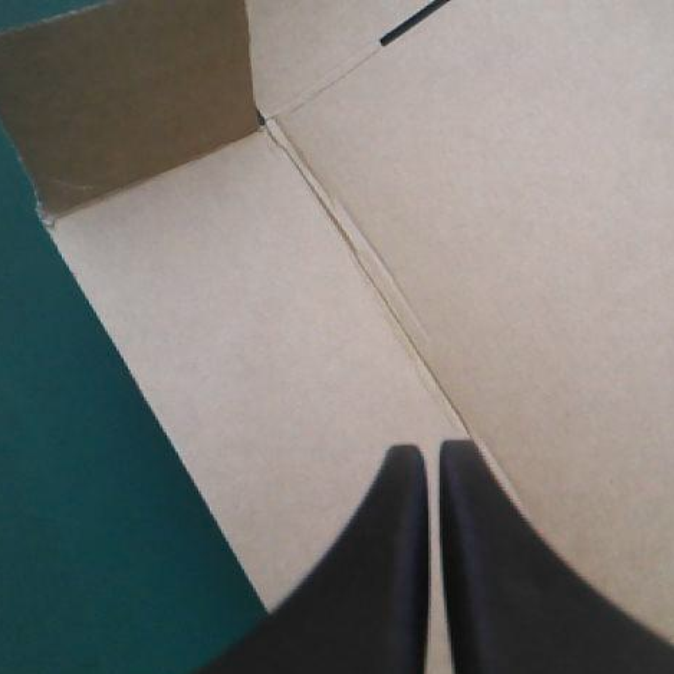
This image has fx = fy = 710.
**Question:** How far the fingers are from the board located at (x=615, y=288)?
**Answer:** around 19 cm

